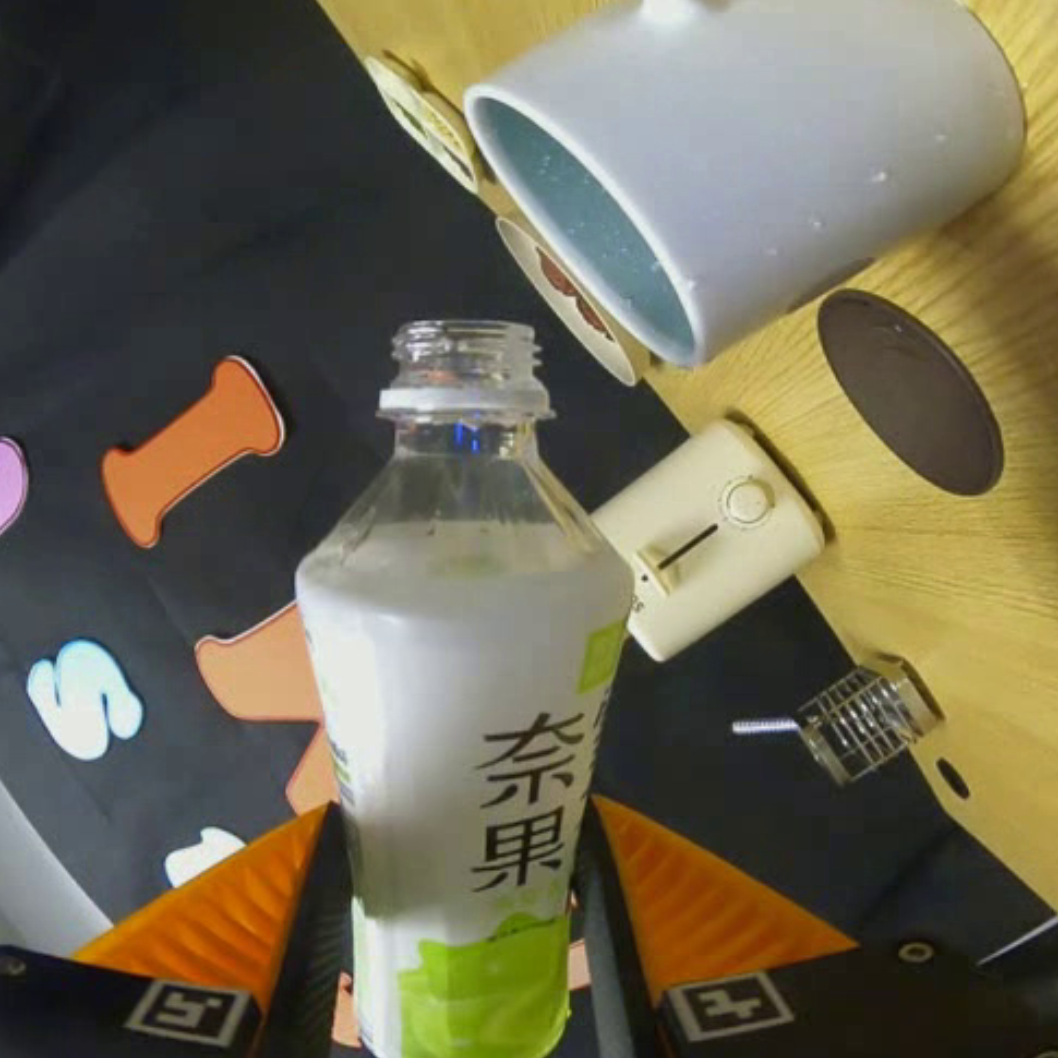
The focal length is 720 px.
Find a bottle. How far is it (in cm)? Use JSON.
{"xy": [463, 725], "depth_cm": 9.9}
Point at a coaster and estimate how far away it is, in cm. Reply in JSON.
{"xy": [908, 391], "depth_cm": 19.7}
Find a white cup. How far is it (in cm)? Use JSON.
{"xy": [773, 136], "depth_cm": 7.9}
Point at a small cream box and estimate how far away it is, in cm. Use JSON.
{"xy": [705, 539], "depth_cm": 40.8}
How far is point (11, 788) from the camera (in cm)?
112.7
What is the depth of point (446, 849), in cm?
10.6
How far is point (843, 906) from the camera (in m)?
0.655
